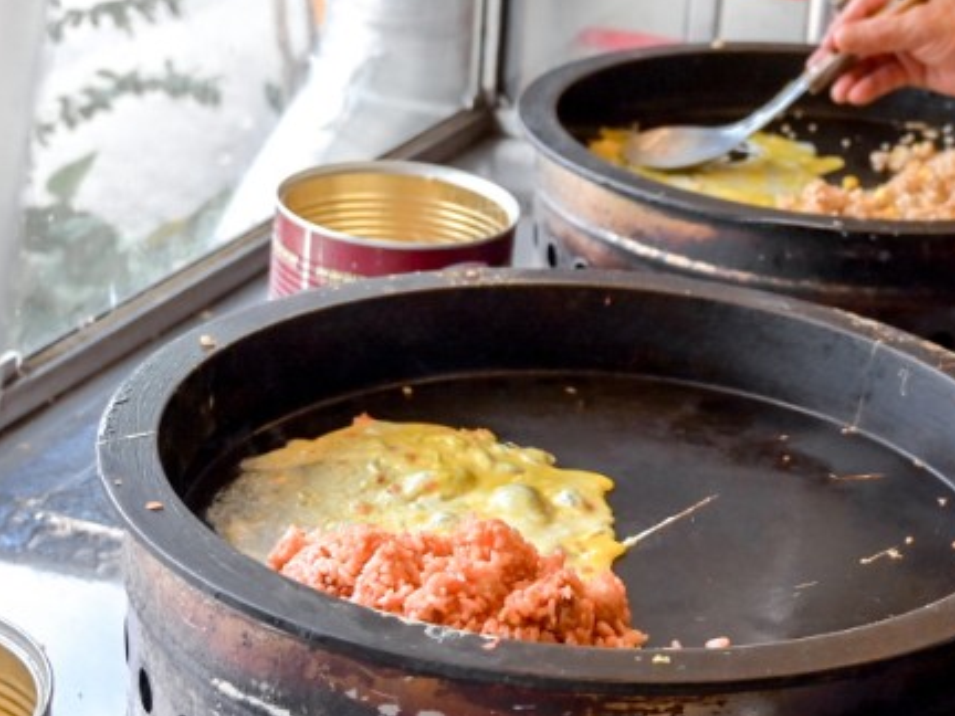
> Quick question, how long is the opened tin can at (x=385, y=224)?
That's around 0.15 m.
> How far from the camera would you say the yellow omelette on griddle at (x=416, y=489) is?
Close to 1.50 m.
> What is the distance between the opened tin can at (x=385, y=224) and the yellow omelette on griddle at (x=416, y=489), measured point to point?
Roughly 0.33 m.
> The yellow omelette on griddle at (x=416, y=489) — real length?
My estimate is 0.20 m.
